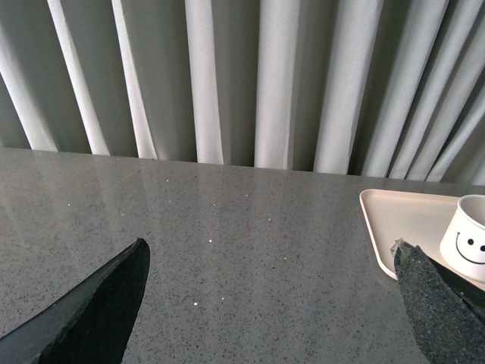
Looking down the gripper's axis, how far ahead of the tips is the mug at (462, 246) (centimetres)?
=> 22.5 cm
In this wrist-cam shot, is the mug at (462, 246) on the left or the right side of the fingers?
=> right
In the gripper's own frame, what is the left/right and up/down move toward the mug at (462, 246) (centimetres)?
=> 28.4 cm to the right and 19.8 cm down
